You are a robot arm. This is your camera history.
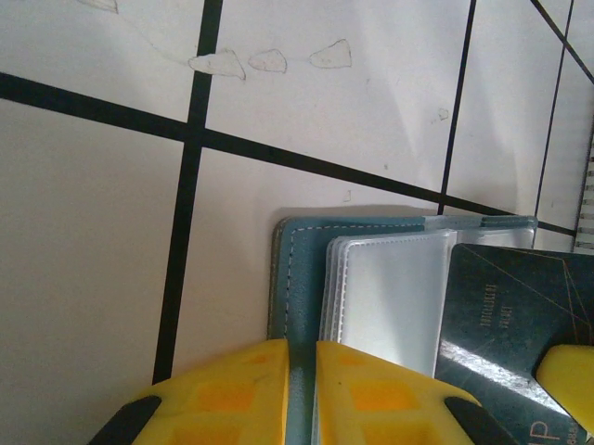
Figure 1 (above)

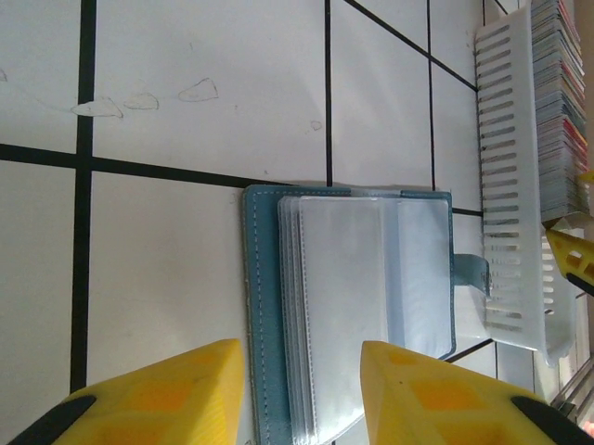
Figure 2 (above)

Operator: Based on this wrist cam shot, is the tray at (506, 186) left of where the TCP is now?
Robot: no
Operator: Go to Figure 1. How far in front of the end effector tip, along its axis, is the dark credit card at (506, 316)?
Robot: about 30 millimetres
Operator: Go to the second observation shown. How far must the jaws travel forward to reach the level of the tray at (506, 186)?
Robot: about 184 millimetres
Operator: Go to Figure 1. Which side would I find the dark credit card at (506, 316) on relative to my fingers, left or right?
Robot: right
